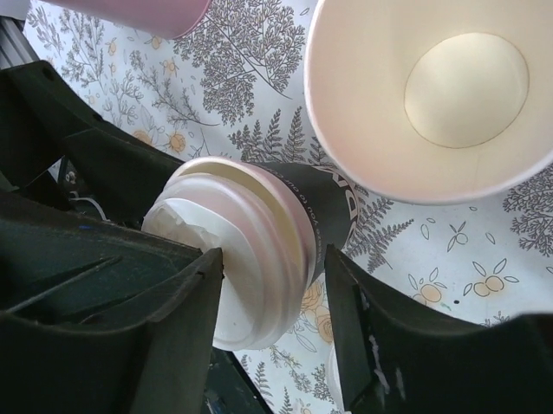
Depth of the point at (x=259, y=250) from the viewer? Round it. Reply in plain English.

Relative to the camera, the point at (x=259, y=250) sits at a depth of 0.13 m.

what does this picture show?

it shows a black gripper around a pale round item on a floral tablecloth, with pinkish containers nearby.

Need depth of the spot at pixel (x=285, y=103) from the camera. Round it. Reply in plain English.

The distance from the camera to the spot at pixel (x=285, y=103) comes out to 0.25 m.

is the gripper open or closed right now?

it's partly open, with the pale item between its fingers.

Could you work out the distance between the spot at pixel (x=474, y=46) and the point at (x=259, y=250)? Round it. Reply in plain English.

Measured point to point, the spot at pixel (x=474, y=46) and the point at (x=259, y=250) are 0.16 m apart.

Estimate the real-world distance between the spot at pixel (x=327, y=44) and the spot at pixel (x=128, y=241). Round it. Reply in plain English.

Measured point to point, the spot at pixel (x=327, y=44) and the spot at pixel (x=128, y=241) are 0.11 m apart.

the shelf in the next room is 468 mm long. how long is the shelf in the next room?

it's 468 mm long.

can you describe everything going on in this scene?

a black gripper is reaching over a white tablecloth printed with ferns, leaves and orange-yellow flowers. a pale, rounded plastic-looking item sits between its fingers with something dark behind it. a big pale pink cup or bowl is at the upper right, and part of a pinker container shows at the top left.

